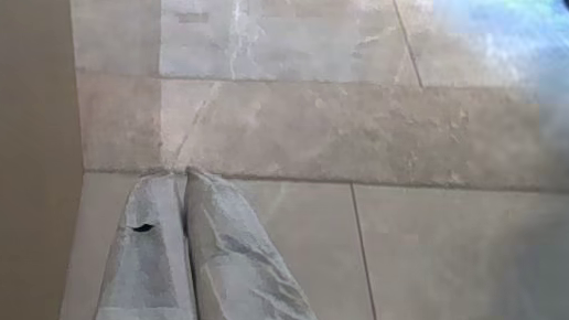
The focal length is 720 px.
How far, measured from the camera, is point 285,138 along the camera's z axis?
3.904ft

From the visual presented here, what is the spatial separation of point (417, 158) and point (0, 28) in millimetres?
779

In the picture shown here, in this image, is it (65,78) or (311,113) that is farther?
(311,113)

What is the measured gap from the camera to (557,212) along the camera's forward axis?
1142 millimetres

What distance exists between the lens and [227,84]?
127.9cm

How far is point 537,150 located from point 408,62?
27.7 cm

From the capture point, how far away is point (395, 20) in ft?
4.89

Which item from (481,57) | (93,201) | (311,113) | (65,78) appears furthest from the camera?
(481,57)

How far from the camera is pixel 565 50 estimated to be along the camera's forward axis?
4.832 feet

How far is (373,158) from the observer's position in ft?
3.87

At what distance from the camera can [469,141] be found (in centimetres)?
124.1

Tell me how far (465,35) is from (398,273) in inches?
24.51

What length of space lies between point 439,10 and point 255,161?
0.59 metres

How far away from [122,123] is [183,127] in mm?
100

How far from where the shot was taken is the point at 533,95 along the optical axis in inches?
53.31

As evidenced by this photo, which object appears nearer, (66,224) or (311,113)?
(66,224)

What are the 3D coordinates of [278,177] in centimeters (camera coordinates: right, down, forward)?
(-1.4, 2.7, 112.1)

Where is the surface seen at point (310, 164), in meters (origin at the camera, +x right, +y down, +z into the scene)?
(0.034, 0.009, 1.151)

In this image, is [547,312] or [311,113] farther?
[311,113]

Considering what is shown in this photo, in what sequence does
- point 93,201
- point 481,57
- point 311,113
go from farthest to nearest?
point 481,57, point 311,113, point 93,201

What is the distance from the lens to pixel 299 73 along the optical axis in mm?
1325

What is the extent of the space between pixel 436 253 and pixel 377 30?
55.2 cm

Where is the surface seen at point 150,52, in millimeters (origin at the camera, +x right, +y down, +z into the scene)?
(-247, -197, 1323)
